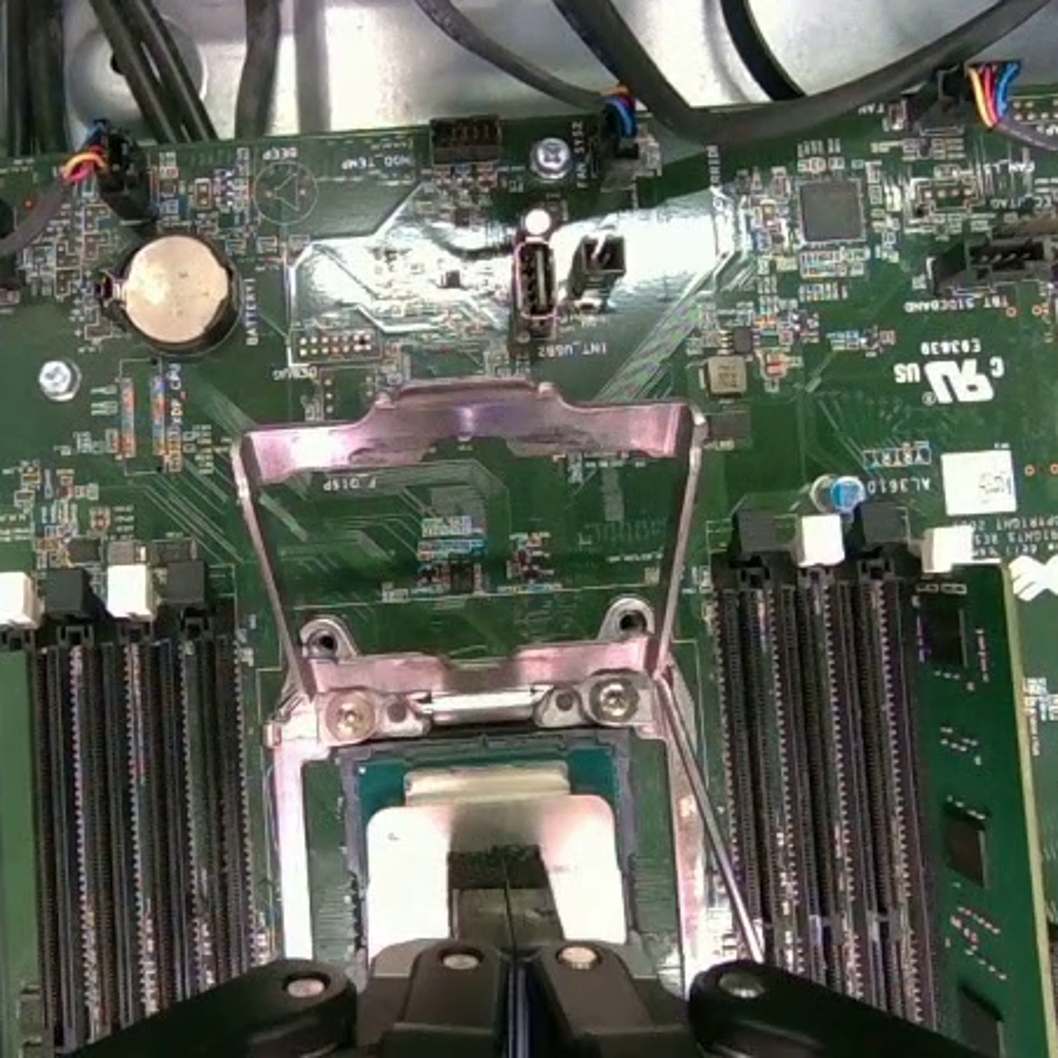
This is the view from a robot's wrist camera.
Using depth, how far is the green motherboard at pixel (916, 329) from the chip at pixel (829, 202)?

29 mm

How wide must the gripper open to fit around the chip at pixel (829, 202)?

12 mm

